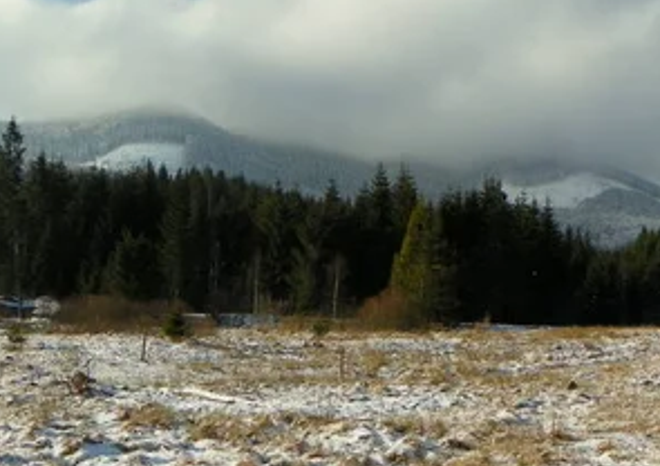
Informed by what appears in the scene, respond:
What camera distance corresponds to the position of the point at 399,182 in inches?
2865

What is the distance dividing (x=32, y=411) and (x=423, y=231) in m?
38.9

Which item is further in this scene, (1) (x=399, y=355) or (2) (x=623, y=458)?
(1) (x=399, y=355)

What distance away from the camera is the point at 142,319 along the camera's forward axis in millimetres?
43018

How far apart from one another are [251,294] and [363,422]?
5459 cm

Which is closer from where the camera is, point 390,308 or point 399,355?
point 399,355

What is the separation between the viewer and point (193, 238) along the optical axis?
215 ft

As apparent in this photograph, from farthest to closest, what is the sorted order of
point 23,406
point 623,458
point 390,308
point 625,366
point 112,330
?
point 390,308 > point 112,330 > point 625,366 > point 23,406 > point 623,458

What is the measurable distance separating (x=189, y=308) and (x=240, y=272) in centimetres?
1120

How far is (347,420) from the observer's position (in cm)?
1280

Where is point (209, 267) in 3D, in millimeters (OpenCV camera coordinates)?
(-10244, 3019, 69136)

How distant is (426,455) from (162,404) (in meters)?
7.53

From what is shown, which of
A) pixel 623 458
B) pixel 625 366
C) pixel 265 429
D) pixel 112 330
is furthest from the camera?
pixel 112 330

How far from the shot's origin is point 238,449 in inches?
428

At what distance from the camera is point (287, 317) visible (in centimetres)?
4935

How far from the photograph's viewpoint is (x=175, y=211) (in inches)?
2559

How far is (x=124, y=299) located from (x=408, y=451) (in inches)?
1660

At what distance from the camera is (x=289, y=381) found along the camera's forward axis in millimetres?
20461

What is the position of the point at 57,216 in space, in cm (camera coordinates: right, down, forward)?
(-2366, -145, 7168)

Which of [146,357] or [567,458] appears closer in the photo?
[567,458]

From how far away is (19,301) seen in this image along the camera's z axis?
52.0 meters

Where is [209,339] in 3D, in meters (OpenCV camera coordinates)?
(-5.02, 4.51, 33.87)

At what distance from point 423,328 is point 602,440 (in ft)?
110
